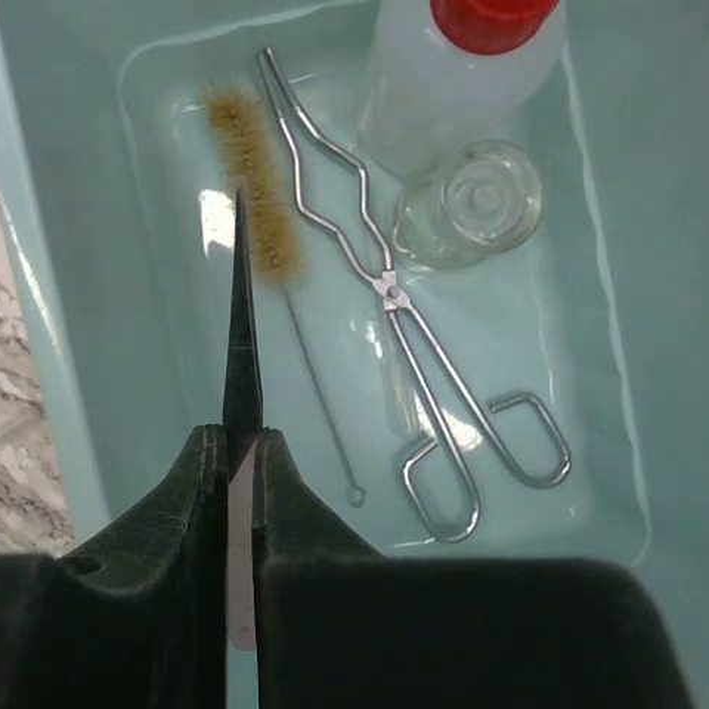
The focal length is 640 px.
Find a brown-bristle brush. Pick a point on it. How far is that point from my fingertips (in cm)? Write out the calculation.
Where the fingertips would meet: pixel (245, 439), depth ~ 14.9 cm
Brown-bristle brush: pixel (235, 114), depth ~ 29.0 cm
Forward = object depth - fingertip depth = 29.0 - 14.9 = 14.1 cm
Right of the fingertips ~ -1.0 cm
Down from the fingertips ~ -12.9 cm
Straight-line distance = sqrt(forward**2 + right**2 + down**2) = sqrt(14.1**2 + (-1.0)**2 + (-12.9)**2) = 19.1 cm
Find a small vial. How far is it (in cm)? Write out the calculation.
Position in the image: (470, 206)
Opposite edges: (442, 163), (489, 255)
Size in the image = sqrt((489 - 442)**2 + (255 - 163)**2) = 103 px
Real size ~ 3.6 cm
Distance = focal length * real size / size in the image = 640 * 3.6 / 103 = 22.4 cm
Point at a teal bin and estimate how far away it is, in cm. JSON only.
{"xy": [680, 313], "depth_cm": 22.0}
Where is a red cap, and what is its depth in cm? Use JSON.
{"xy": [479, 36], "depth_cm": 17.6}
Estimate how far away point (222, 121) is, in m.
0.29
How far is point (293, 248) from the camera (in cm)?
29.7
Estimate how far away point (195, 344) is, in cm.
29.3
